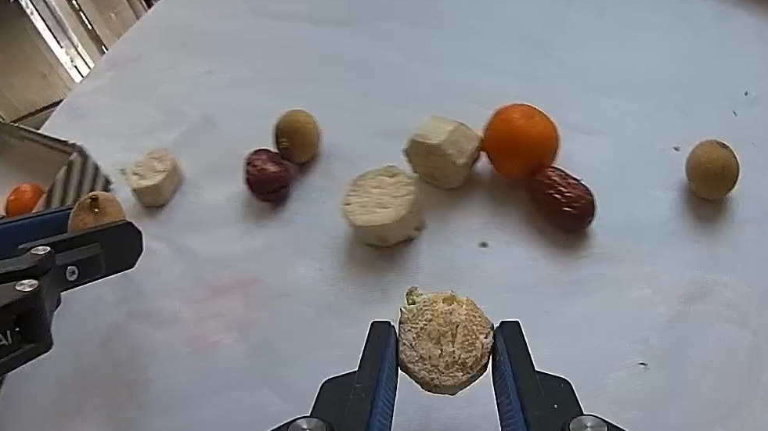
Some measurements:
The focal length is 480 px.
Assess: is the pale rough chunk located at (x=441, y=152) narrow enough for a finger spread of 0.6 in?

Nope.

Quick check: is the orange located at (x=520, y=138) less than 2.9 in wide?

Yep.

Give the horizontal direction the orange located at (x=520, y=138) has to move in to be centred in the image.

Left.

